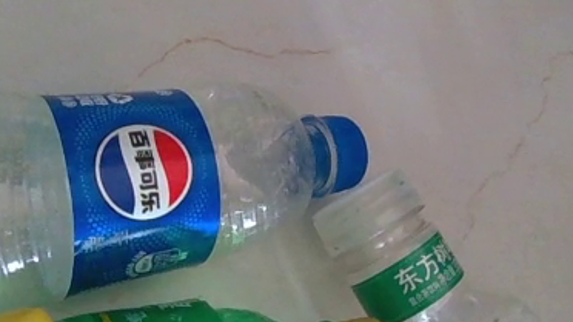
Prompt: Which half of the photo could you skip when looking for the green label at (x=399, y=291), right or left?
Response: left

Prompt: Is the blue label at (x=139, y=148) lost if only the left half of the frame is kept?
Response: no

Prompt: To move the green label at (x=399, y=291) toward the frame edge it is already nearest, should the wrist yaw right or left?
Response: left

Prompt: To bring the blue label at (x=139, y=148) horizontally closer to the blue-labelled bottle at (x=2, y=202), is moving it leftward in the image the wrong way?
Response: no

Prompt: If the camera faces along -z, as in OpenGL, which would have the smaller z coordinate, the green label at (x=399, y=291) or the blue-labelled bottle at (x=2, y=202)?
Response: the green label

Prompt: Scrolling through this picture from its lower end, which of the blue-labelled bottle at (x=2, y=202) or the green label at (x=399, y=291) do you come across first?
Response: the green label

